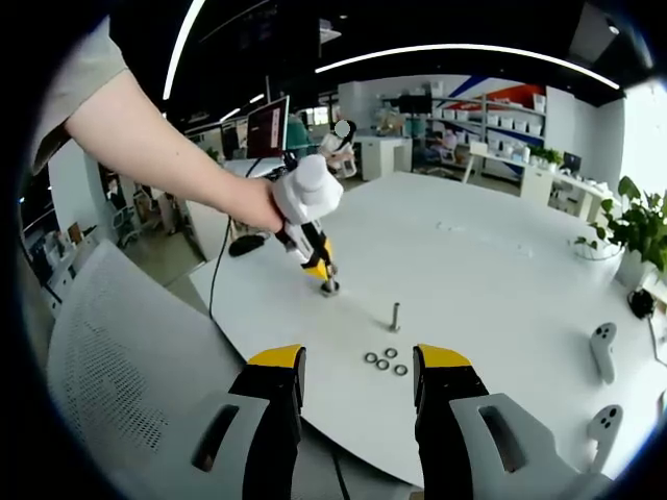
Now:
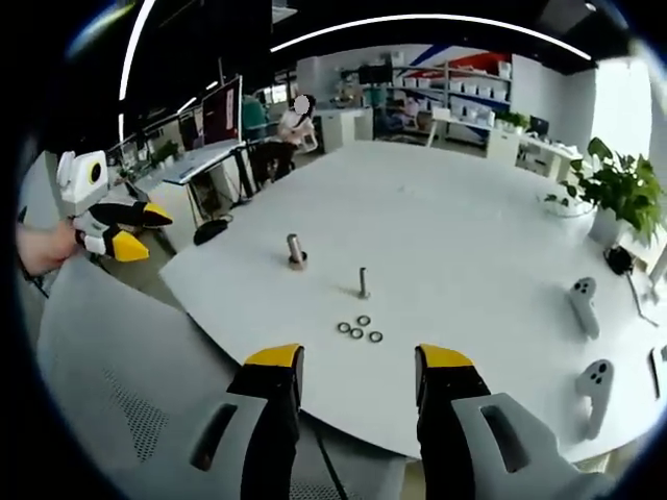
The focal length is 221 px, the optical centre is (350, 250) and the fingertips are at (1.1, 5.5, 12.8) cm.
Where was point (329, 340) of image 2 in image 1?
[355, 368]
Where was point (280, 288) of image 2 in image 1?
[311, 312]
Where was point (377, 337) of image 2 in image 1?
[402, 370]
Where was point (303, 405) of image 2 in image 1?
[322, 428]
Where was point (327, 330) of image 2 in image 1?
[354, 359]
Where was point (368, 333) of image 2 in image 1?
[394, 366]
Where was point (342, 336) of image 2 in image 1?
[368, 366]
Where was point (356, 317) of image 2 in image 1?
[384, 349]
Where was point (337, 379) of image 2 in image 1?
[358, 407]
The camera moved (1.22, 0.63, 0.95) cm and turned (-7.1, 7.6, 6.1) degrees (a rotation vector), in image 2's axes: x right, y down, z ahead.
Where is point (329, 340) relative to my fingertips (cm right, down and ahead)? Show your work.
In image 1: (355, 368)
Lens distortion: small
With the camera's turn undone = (355, 368) rotated by (7.1, -7.6, -6.1) degrees = (337, 335)
Parallax in x = 337 − 329 = 8 px, too small to triangulate
Depth ≈ 28.4 cm
Right of the camera ≈ -2.8 cm
Down from the camera ≈ 12.2 cm
Offset = (right, down, depth) − fingertips = (-2.8, 12.2, 28.4) − (1.1, 5.5, 12.8) = (-3.9, 6.7, 15.6) cm
Between the fingers? no
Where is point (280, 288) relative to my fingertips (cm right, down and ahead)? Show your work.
In image 1: (311, 312)
Lens distortion: small
With the camera's turn undone = (311, 312) rotated by (7.1, -7.6, -6.1) degrees = (287, 290)
Parallax in x = 287 − 280 = 7 px, too small to triangulate
Depth ≈ 36.3 cm
Right of the camera ≈ -11.9 cm
Down from the camera ≈ 6.4 cm
Offset = (right, down, depth) − fingertips = (-11.9, 6.4, 36.3) − (1.1, 5.5, 12.8) = (-13.0, 0.9, 23.5) cm
Between the fingers? no
